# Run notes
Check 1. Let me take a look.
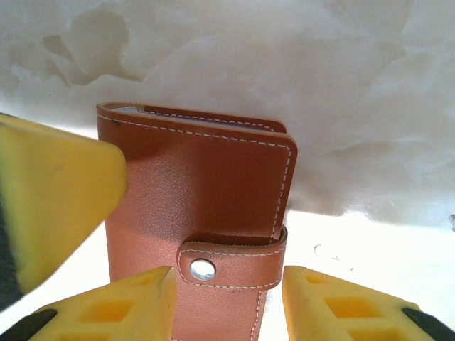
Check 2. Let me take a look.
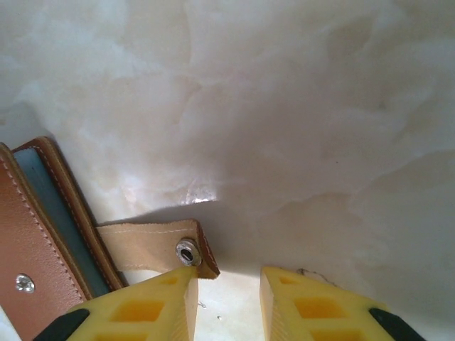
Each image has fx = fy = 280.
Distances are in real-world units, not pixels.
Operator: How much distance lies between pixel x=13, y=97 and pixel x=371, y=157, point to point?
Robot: 128 mm.
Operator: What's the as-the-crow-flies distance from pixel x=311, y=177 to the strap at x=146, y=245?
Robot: 65 mm.
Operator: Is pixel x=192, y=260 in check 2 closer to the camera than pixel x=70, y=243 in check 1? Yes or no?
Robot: No.
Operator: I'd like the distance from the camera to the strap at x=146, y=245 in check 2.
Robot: 104 mm.
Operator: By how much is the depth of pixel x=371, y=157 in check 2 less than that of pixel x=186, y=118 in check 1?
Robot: 40 mm.
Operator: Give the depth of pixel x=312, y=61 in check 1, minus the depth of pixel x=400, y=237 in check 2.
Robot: 25 mm.
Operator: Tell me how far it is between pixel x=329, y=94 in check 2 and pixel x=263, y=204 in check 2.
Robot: 35 mm.
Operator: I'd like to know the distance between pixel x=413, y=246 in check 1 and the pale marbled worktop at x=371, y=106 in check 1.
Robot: 60 mm.
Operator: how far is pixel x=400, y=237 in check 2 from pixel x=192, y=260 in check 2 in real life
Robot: 61 mm.
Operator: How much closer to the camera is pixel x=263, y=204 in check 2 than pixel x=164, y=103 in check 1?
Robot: 31 mm.
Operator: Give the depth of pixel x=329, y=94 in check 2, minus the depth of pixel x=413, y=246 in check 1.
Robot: -45 mm.
